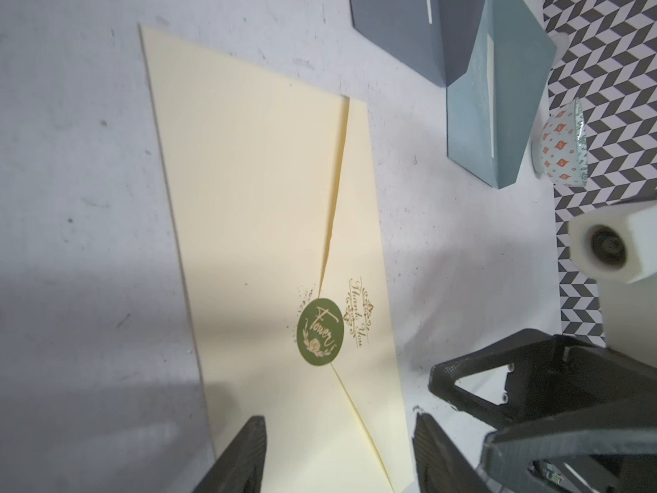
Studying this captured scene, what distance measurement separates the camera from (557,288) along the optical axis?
0.517 m

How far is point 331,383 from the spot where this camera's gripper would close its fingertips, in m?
0.045

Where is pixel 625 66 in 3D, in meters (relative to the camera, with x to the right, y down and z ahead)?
(0.535, -0.307, 0.520)

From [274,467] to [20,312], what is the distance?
99mm

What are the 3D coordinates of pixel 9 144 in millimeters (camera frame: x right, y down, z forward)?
(-82, -24, 72)

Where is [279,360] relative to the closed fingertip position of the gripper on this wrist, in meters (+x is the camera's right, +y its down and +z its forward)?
(-0.021, -0.010, 0.026)

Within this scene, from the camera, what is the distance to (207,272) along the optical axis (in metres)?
0.101

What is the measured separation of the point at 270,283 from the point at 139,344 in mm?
50

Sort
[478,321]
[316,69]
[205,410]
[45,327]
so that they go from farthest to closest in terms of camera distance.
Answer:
[478,321], [316,69], [205,410], [45,327]

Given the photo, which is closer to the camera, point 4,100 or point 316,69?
point 4,100

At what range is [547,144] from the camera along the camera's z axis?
408 mm

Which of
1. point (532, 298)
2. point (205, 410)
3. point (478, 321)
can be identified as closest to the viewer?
point (205, 410)

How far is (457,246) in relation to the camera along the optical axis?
245mm

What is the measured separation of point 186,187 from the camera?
0.327ft

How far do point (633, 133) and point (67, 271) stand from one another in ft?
2.553

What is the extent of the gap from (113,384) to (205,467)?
43mm

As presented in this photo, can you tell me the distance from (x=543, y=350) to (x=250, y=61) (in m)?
0.214

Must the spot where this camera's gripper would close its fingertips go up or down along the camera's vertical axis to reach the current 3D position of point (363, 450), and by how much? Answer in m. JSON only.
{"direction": "down", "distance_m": 0.049}

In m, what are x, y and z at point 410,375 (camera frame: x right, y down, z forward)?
(0.055, 0.082, 0.181)

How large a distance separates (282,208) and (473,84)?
272 millimetres

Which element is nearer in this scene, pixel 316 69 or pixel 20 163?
pixel 20 163

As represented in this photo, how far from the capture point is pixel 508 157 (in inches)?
12.06

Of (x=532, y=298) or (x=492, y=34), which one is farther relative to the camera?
(x=532, y=298)

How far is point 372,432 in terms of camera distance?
152 mm

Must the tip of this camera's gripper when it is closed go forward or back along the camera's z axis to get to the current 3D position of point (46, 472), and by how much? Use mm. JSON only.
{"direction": "back", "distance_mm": 23}

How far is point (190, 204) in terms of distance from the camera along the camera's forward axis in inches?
3.93

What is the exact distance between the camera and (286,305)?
122 mm
